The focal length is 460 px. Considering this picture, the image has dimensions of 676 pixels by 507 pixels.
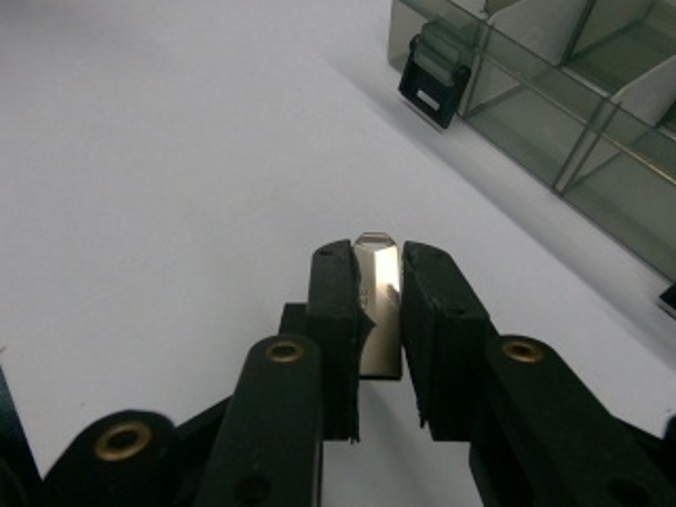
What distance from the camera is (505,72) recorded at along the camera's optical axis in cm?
15.0

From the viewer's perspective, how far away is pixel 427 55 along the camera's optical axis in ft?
0.55

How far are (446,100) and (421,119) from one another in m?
0.02

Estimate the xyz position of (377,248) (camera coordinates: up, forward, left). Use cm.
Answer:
(0.1, 9.7, -0.8)

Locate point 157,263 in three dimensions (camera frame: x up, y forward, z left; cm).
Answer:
(-0.3, 14.6, 5.7)

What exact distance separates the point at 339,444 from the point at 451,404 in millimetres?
51

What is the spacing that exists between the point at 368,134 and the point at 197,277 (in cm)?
8.6

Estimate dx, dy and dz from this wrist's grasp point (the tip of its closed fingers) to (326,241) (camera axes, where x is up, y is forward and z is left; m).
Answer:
(0.010, 0.039, 0.013)

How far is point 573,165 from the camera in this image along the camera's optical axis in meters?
0.15

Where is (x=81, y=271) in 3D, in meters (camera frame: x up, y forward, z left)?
(-0.006, 0.144, 0.081)

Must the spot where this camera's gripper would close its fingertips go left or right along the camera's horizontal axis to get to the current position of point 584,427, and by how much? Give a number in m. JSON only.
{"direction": "right", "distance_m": 0.020}

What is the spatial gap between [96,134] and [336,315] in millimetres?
152

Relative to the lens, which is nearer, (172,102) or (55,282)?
(55,282)

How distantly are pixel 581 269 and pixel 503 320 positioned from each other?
34 mm

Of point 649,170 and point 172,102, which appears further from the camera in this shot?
point 172,102

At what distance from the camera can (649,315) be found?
13.8cm

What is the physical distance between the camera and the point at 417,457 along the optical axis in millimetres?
115

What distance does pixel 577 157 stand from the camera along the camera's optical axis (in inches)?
5.73

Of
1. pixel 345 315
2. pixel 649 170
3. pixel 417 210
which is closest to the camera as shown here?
pixel 345 315

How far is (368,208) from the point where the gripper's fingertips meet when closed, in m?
0.05

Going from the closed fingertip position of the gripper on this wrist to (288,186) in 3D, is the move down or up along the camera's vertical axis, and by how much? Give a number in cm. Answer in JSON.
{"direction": "up", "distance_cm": 3.0}

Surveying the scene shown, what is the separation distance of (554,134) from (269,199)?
0.319ft

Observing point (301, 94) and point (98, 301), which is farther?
point (301, 94)

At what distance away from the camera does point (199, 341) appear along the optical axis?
13.2 cm

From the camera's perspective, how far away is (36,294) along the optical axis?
0.14 meters

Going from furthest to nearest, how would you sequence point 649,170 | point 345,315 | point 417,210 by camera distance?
point 417,210, point 649,170, point 345,315

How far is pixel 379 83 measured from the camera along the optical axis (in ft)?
0.65
